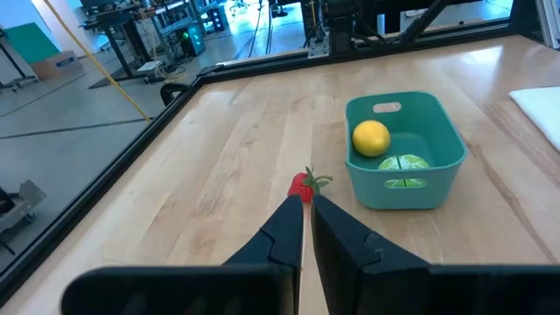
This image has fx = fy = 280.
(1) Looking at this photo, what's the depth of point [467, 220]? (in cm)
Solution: 25.0 cm
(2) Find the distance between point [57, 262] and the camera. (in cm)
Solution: 31.0 cm
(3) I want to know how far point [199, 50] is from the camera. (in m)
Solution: 4.264 m
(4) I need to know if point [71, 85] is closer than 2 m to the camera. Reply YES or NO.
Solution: NO
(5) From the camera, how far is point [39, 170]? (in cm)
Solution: 231.2 cm
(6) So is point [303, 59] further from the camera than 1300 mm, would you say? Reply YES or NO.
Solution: NO
